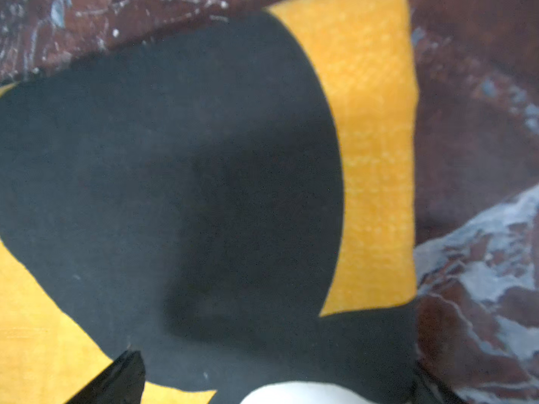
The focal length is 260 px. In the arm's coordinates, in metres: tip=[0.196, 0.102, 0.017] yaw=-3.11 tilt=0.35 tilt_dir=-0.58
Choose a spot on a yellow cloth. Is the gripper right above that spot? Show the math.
Yellow cloth: pixel (3, 358)
Going straight down, the gripper lands at: (277, 332)
Error right in the image ≈ -0.160 m
Error up in the image ≈ -0.040 m
Image right, in the arm's axes = (cos(yaw), sin(yaw)) = (cos(-3.11), sin(-3.11)) = (-1.000, -0.032)
Image up, in the arm's axes = (-sin(yaw), cos(yaw)) = (0.032, -1.000)
Move = error right × image right + error up × image up = -0.160 × (-1.000, -0.032) + (-0.040) × (0.032, -1.000) = (0.159, 0.045) m
Goal = tip + move = (0.196, 0.102) + (0.159, 0.045) = (0.355, 0.147) m
Length of the move = √(0.159² + 0.045²) = 0.165 m
Lined up (within 0.02 m)? 0.165 ≥ 0.02, so no
